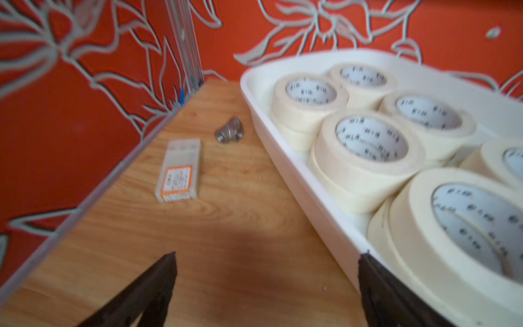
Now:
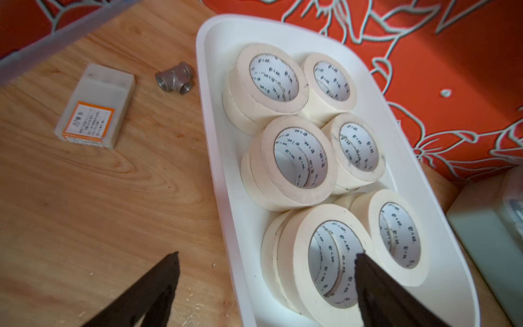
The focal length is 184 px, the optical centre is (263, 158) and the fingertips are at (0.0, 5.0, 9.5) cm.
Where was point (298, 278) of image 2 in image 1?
[446, 256]
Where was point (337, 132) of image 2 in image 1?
[394, 107]
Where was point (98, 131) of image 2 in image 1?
[184, 184]
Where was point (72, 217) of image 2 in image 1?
[177, 264]
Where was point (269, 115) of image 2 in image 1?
[319, 119]
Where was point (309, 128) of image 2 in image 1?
[364, 113]
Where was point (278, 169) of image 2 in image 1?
[352, 153]
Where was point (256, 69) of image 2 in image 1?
[291, 95]
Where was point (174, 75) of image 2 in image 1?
[228, 127]
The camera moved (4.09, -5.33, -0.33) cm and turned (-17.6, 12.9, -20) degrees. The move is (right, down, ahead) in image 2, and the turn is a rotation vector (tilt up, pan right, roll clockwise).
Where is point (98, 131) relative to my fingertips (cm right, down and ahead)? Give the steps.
In image 1: (184, 184)
Lens distortion: small, but non-square pixels can throw off triangulation
Estimated depth ≈ 20.5 cm
Right of the camera ≈ -18.6 cm
Down from the camera ≈ -2.8 cm
Offset = (right, down, depth) - fingertips = (-18.6, -2.8, 20.5) - (0.0, 5.0, 9.5) = (-18.6, -7.8, 11.0) cm
Would closing now pinch that exact spot? no
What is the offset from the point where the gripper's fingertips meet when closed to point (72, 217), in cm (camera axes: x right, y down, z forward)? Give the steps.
In image 1: (177, 264)
Lens distortion: small
Corrected for the turn = (177, 264) rotated by (17.6, -12.9, 20) degrees = (108, 166)
Shift in y = 166 - 217 = -51 px
Pixels from centre = 166 - 158 = 8 px
Depth = (focal length · move down - pixels from centre · move ahead) / shift = (184 · (-5.33) - 8 · (-0.33)) / (-51) = (-980.72 - (-2.64)) / (-51) = -978.08 / (-51) = 19.2 cm
Right of the camera ≈ -20.1 cm
Down from the camera ≈ 5.8 cm
Offset = (right, down, depth) - fingertips = (-20.1, 5.8, 19.2) - (0.0, 5.0, 9.5) = (-20.1, 0.8, 9.7) cm
Would closing now pinch that exact spot? no
